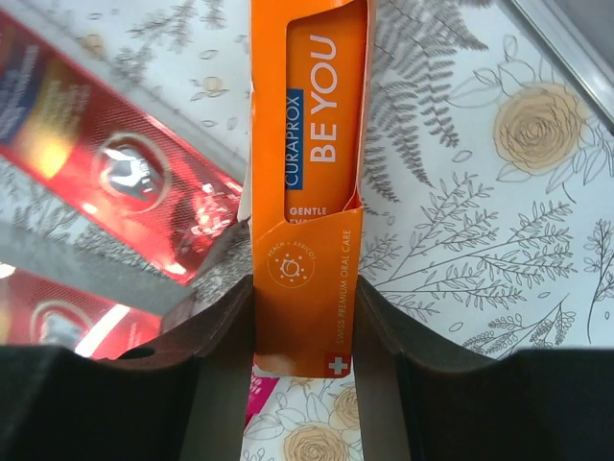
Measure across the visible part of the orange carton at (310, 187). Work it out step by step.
Real size ≈ 3.5 cm
Edges: (250, 186), (358, 189)
Size in pixels = sqrt((358 - 250)^2 + (189 - 186)^2) = 108 px
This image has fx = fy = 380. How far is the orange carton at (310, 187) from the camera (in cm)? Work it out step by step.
Distance from the camera = focal length * real size / size in pixels = 380 * 3.5 / 108 = 12.3 cm
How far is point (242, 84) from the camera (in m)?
0.187
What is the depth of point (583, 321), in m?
0.193
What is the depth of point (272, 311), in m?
0.129
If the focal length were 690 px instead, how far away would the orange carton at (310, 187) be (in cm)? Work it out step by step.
Distance from the camera = focal length * real size / size in pixels = 690 * 3.5 / 108 = 22.4 cm
